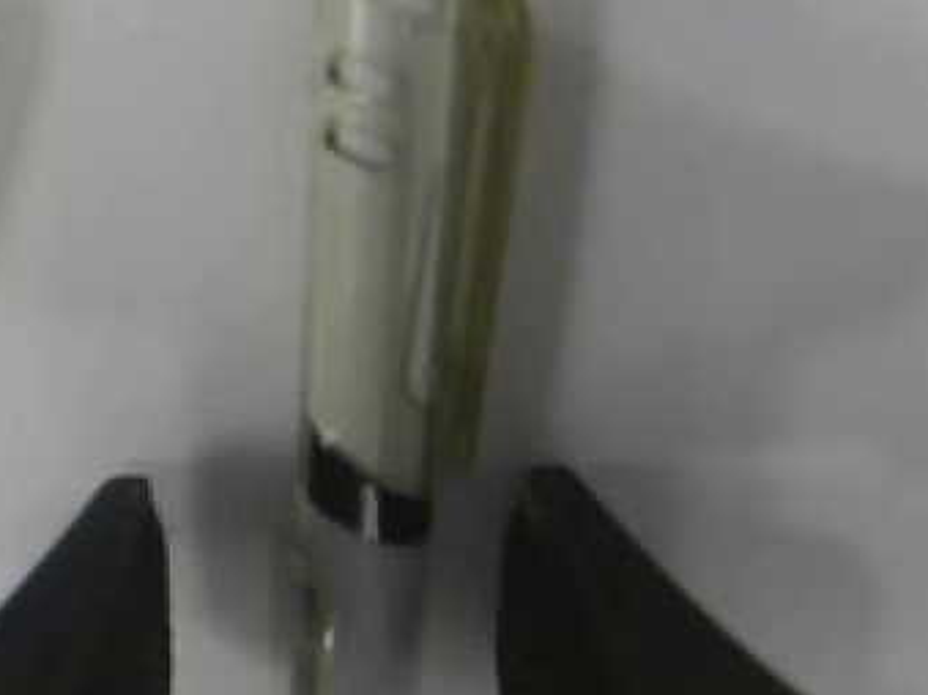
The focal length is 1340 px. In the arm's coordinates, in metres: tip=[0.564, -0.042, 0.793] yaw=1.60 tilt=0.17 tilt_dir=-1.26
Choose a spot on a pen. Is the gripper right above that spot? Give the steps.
Pen: at (422, 15)
Spot straight below the gripper: (326, 512)
Offset right in the picture ≈ 0.007 m
Offset up in the picture ≈ 0.048 m
Picture right, in the arm's axes = (cos(yaw), sin(yaw)) = (cos(1.60), sin(1.60)) = (-0.029, 1.000)
Picture up, in the arm's axes = (-sin(yaw), cos(yaw)) = (-1.000, -0.029)
Move = offset right × picture right + offset up × picture up = 0.007 × (-0.029, 1.000) + 0.048 × (-1.000, -0.029) = (-0.048, 0.006) m
New position = tip + move = (0.564, -0.042) + (-0.048, 0.006) = (0.516, -0.036) m
Distance to move = √((-0.048)² + 0.006²) = 0.048 m
Lined up (within 0.02 m)? 0.048 ≥ 0.02, so no
